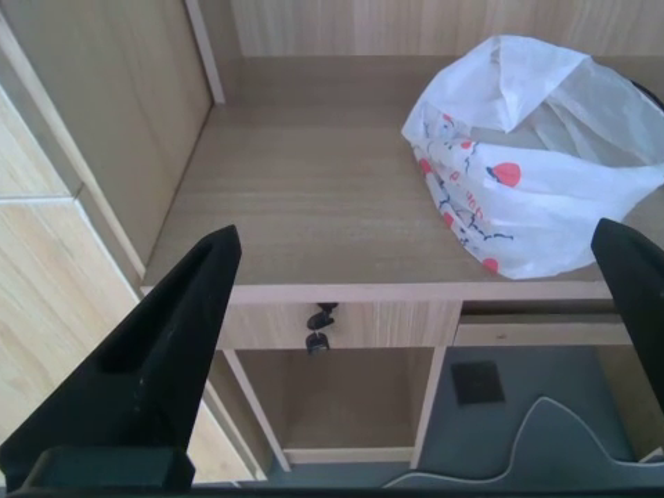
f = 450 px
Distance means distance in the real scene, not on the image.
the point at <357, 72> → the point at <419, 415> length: 0.554 m
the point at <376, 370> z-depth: 0.964 m
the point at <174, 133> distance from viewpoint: 0.528 m
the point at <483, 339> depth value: 0.522 m
